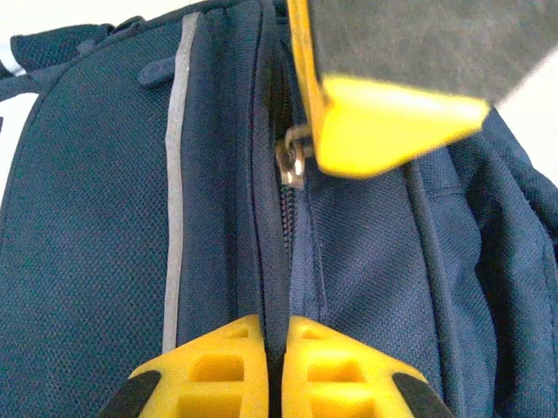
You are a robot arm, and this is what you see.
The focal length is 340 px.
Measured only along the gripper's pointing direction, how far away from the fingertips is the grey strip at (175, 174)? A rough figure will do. ~5 cm.
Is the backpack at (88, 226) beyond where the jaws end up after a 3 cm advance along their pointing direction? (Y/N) Y.
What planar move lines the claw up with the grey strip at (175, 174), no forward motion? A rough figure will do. Left: 4 cm; up: 3 cm.
